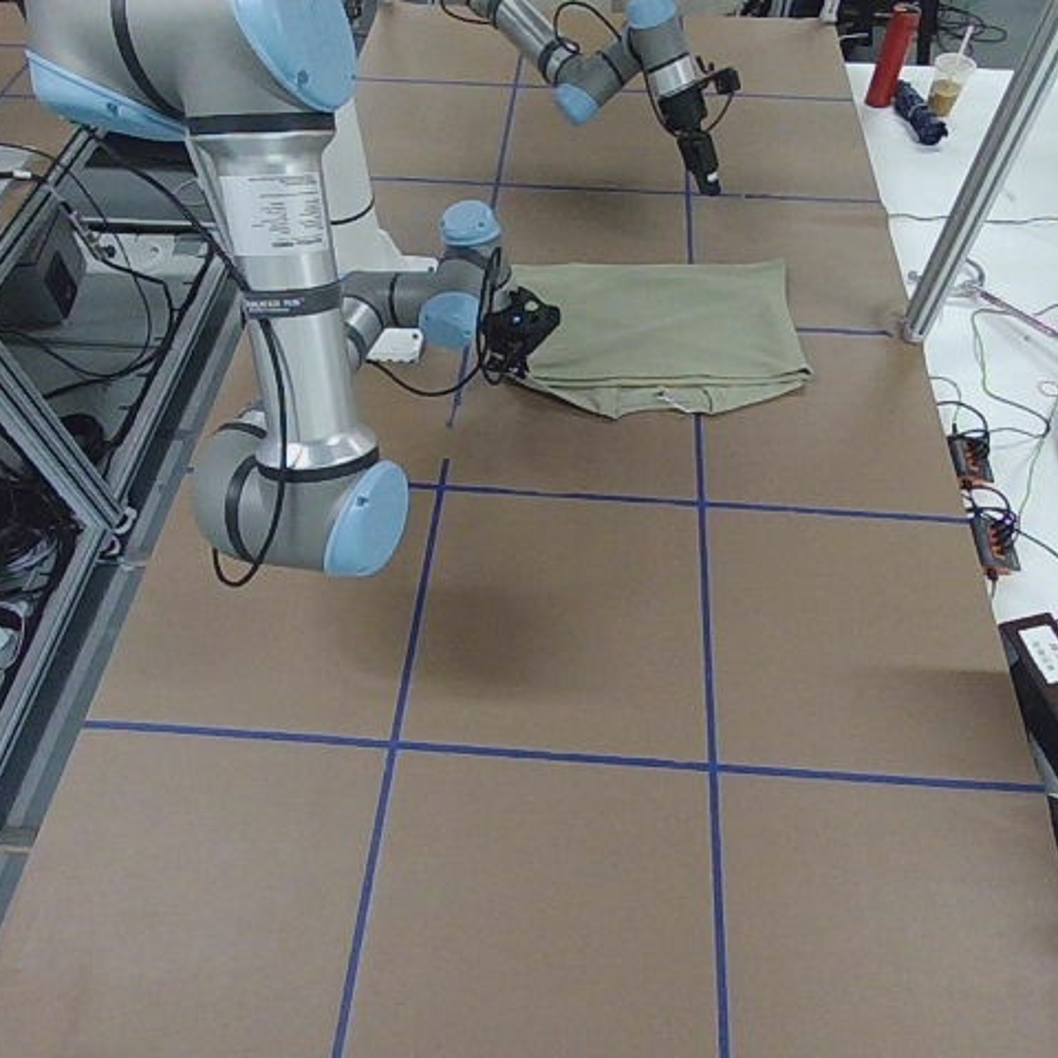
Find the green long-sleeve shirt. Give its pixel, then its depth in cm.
(627, 338), 143.0 cm
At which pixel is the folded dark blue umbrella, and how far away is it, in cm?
(926, 126), 197.3 cm
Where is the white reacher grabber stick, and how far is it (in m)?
(968, 287), 1.674 m
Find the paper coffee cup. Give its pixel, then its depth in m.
(951, 69), 2.007 m
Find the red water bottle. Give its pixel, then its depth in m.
(900, 36), 1.942 m
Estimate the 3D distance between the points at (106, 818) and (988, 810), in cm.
105.3
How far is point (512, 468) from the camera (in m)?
1.271
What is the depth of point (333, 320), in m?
0.721
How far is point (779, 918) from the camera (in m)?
0.909
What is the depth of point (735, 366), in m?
1.396
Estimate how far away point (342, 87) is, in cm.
64.8
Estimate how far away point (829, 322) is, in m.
1.466
